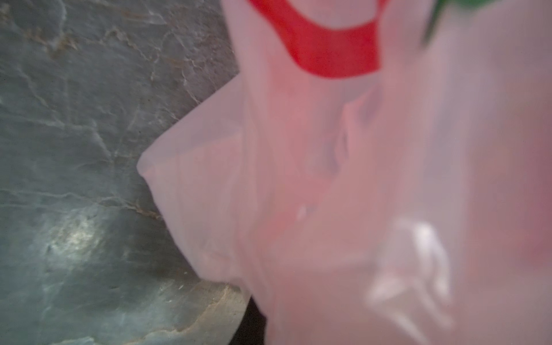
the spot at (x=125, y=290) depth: 91 mm.
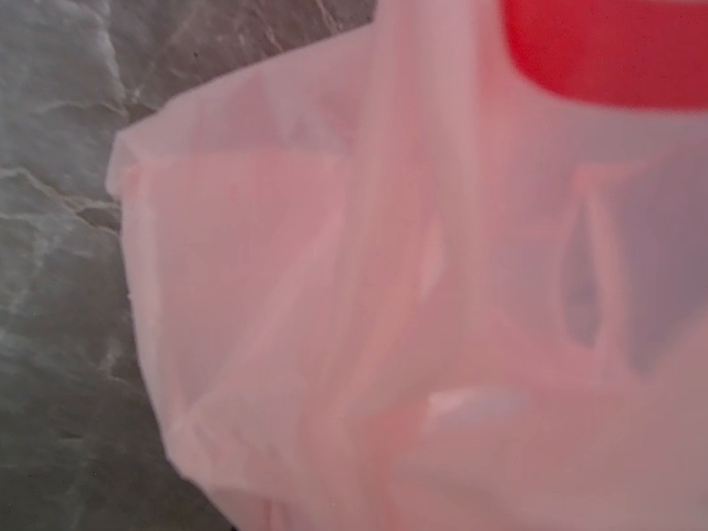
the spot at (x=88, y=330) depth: 71 mm.
